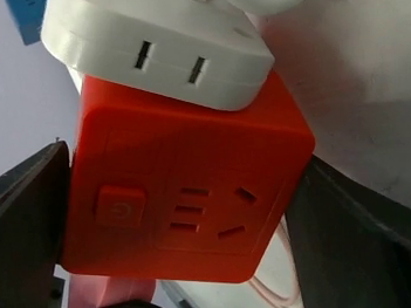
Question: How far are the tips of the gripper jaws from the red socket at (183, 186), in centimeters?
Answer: Close to 3.2 centimeters.

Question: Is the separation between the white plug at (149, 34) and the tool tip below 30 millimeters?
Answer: No.

